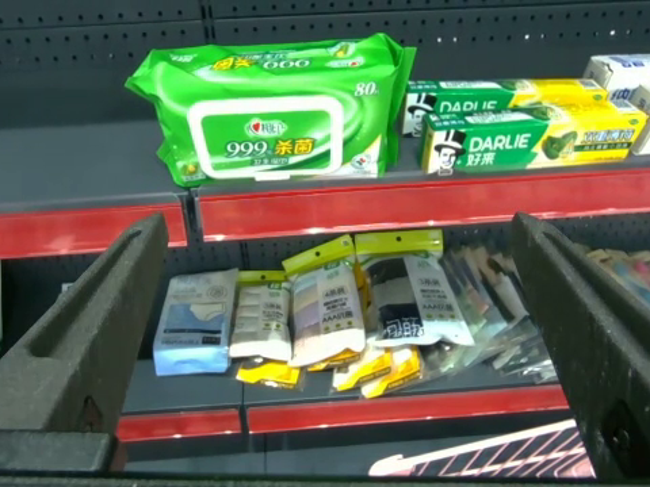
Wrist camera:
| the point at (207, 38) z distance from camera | 56.6 centimetres. |
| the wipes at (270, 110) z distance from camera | 32.2 centimetres. |
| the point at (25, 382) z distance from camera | 7.3 centimetres. |
